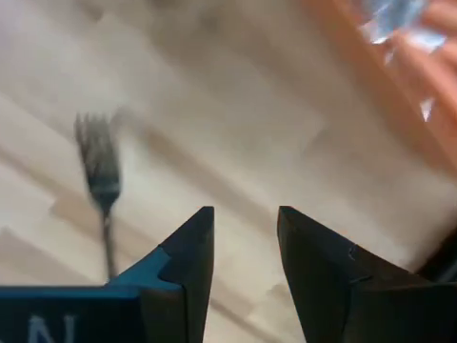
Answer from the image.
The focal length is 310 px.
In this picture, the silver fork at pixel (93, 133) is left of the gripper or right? Left
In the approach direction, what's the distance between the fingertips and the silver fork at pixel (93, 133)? Around 12.5 cm
